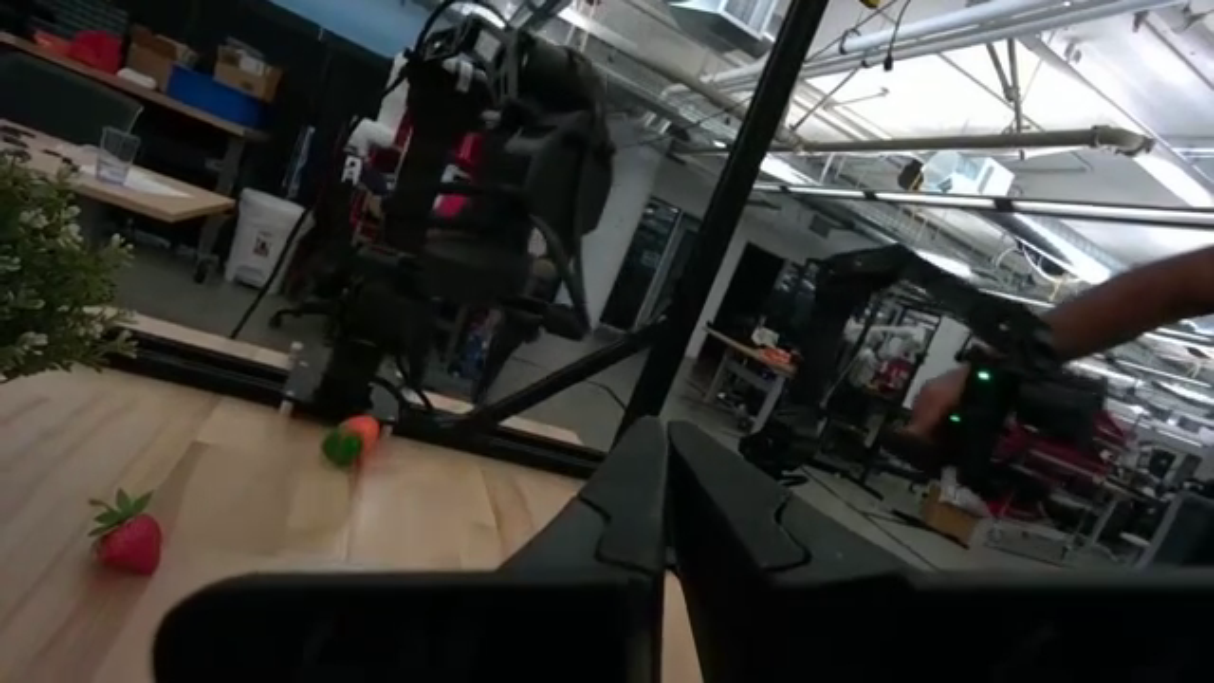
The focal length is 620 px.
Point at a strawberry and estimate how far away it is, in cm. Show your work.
Pixel: (128, 530)
Endpoints: (126, 494), (126, 570)
Size in the image = 570 − 494 = 76 px
Real size ≈ 4.6 cm
Depth = focal length × real size ÷ size in the image = 620 × 4.6 ÷ 76 = 37.5 cm
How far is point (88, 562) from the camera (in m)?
0.373
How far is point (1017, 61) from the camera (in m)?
3.545
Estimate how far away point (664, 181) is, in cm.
553.4
